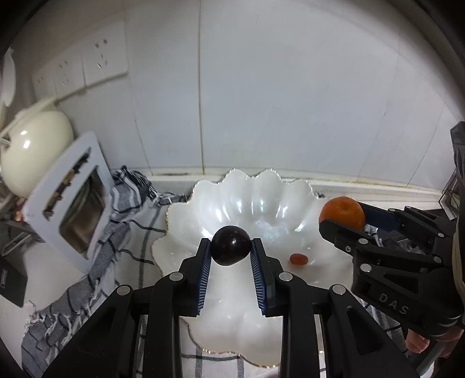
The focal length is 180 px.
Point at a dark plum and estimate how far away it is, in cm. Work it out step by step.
Position in the image: (230, 246)
Opposite edges: (214, 261), (244, 230)
Apparent size = sqrt((244 - 214)^2 + (261 - 230)^2) = 43 px
Real size: about 2.9 cm
Distance = focal length * real size / apparent size = 180 * 2.9 / 43 = 12.1 cm
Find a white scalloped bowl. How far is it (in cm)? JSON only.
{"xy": [293, 186], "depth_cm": 29.7}
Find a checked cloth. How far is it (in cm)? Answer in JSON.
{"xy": [109, 245], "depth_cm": 23.2}
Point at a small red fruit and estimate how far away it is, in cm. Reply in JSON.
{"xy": [298, 258], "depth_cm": 24.1}
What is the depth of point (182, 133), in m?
0.27
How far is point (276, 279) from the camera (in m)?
0.07
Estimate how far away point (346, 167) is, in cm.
31.4
